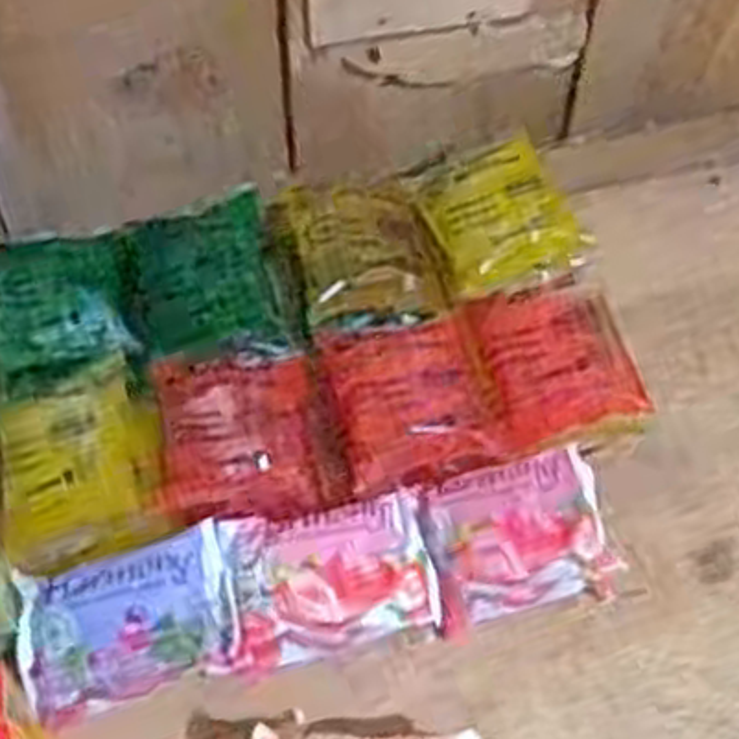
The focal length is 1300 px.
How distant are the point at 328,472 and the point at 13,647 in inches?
6.73

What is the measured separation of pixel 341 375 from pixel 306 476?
0.204 feet

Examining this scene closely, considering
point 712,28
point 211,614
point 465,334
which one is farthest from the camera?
point 712,28

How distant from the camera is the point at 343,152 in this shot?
79.0cm

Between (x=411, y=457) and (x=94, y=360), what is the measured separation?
168 mm

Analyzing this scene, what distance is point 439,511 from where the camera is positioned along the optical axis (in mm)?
634

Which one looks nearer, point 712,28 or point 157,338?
point 157,338

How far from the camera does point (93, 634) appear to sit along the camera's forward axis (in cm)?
59.7

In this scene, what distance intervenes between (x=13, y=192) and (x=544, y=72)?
12.84 inches

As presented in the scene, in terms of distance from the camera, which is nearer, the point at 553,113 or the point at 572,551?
the point at 572,551

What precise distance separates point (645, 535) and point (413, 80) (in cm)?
29.4

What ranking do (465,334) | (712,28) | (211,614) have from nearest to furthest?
(211,614)
(465,334)
(712,28)

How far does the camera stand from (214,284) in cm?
68.9

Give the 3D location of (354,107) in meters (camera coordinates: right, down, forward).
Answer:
(-0.009, -0.154, 0.769)

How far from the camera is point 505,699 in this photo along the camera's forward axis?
627mm

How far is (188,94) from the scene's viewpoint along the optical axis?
2.475 ft

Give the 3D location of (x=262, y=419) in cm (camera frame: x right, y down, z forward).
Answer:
(-5.3, 2.5, 64.7)

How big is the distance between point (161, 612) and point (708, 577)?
27.7 cm

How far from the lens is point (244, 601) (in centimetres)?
61.2

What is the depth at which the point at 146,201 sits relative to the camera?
80.6 cm

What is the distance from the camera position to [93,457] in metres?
0.633

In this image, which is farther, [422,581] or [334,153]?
[334,153]

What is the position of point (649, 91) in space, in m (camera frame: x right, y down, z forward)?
(0.171, -0.170, 0.803)
